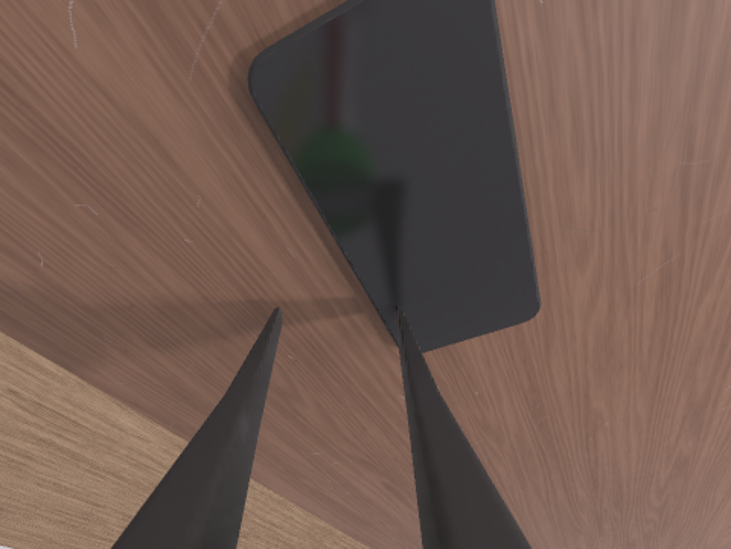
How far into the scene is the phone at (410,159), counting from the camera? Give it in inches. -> About 5.0 in
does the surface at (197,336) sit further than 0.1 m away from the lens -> Yes
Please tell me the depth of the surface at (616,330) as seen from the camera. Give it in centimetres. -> About 20.7 cm
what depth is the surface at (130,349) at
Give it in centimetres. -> About 19.4 cm
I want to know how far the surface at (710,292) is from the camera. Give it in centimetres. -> About 19.1 cm
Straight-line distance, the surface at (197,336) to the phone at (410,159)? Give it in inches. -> About 5.9 in
